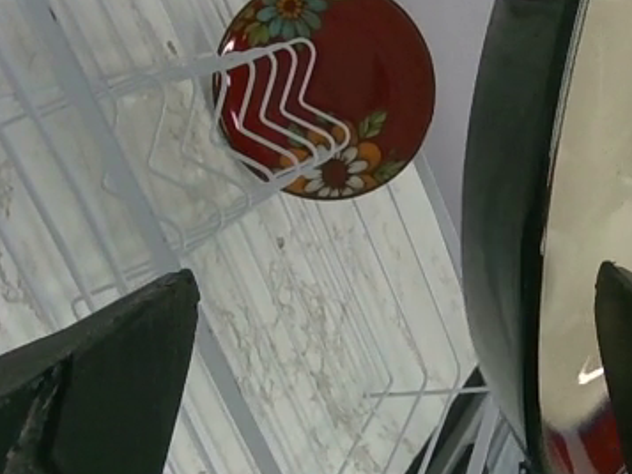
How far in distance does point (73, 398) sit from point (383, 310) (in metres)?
0.575

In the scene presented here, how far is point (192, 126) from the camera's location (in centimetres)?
49.3

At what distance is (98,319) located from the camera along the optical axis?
11.8cm

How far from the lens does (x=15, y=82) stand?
1.205ft

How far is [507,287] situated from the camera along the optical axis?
0.117 m

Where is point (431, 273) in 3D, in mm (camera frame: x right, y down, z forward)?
(133, 41, 792)

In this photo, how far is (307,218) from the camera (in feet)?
1.931

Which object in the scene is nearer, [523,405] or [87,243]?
[523,405]

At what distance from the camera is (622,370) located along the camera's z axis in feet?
0.408

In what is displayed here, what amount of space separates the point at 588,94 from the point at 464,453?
1.823ft

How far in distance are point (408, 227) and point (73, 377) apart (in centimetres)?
68.6

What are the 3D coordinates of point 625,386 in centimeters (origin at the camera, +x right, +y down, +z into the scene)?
(5.6, 2.7, 12.2)

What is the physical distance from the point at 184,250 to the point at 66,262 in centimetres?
9.1

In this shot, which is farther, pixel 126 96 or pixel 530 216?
pixel 126 96

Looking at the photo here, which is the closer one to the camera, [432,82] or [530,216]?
[530,216]

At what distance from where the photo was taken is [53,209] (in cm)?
37.6

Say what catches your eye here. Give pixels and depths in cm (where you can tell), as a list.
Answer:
- small red floral plate [328, 87]: 49.4 cm
- rack [89, 87]

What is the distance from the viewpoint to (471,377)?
31.80 inches
